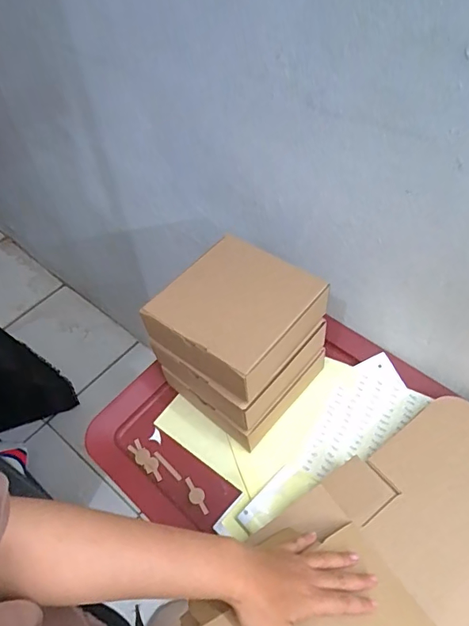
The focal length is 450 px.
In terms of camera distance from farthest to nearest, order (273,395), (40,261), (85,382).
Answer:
1. (40,261)
2. (85,382)
3. (273,395)

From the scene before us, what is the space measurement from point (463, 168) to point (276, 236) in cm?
29.1

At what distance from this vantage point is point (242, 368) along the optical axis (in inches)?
17.88

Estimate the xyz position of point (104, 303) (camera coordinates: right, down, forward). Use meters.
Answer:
(-0.443, -0.031, 1.539)

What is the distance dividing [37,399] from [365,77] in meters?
1.159

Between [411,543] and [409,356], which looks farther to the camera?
[409,356]

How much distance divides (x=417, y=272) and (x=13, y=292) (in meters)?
1.649

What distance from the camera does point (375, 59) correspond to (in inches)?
14.93

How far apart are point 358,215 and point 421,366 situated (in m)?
0.232

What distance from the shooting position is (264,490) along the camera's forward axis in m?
0.547

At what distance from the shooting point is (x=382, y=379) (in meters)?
0.621

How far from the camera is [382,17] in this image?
0.355 meters

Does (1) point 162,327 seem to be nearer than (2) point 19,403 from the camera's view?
Yes

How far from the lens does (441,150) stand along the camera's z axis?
39.4 centimetres

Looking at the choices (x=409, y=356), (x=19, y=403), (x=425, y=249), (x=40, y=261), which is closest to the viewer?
(x=425, y=249)

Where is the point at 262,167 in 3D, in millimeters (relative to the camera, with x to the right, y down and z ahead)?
(36, -188, 580)

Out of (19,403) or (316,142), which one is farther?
(19,403)

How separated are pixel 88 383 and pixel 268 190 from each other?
44.04 inches

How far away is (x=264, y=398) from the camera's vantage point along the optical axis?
52.2 cm

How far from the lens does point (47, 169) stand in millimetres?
1288

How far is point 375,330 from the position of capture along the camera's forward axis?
63.4 cm

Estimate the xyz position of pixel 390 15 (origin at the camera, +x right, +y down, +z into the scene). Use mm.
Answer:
(121, -232, 350)

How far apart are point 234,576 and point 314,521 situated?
179 mm
